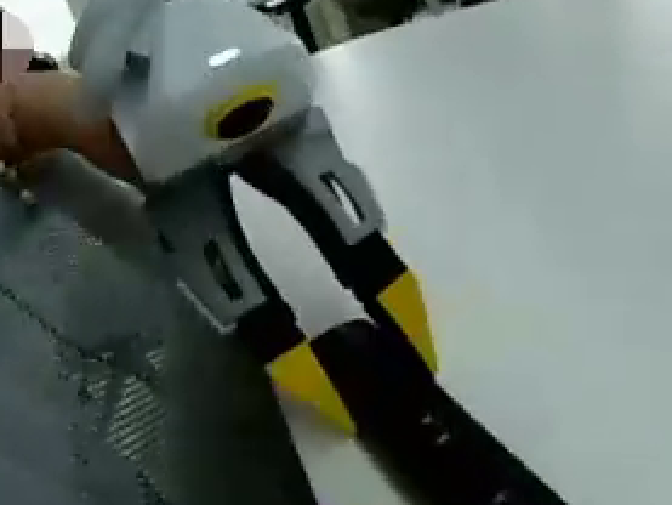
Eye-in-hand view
<question>From this vantage point, how far off is pixel column 646, row 71 in mm?</question>
<answer>437 millimeters</answer>
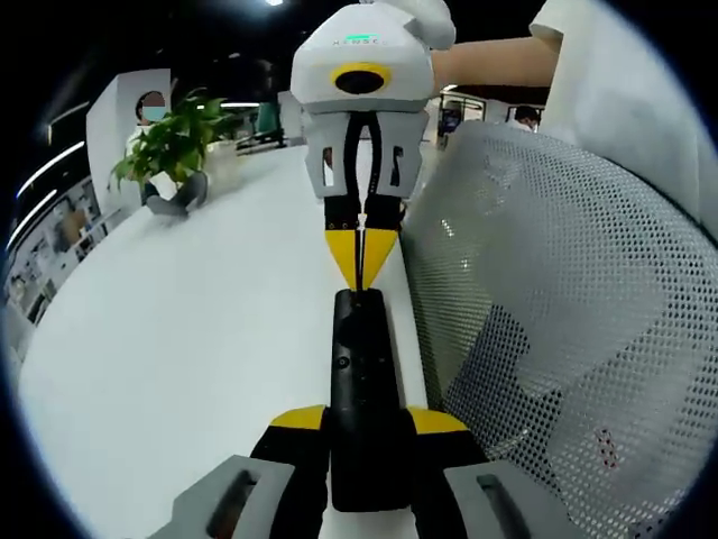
<question>From this vantage point, how far off is pixel column 235, row 265 in mm?</question>
<answer>241 millimeters</answer>
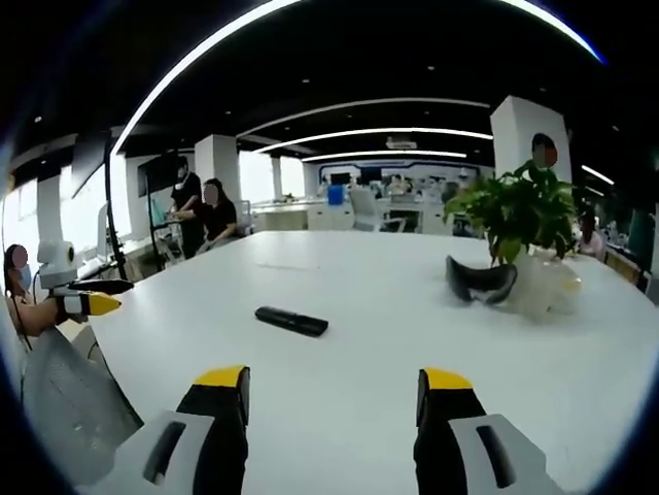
<question>From this vantage point, how far off is pixel column 495, row 149 in mm?</question>
<answer>2251 millimeters</answer>
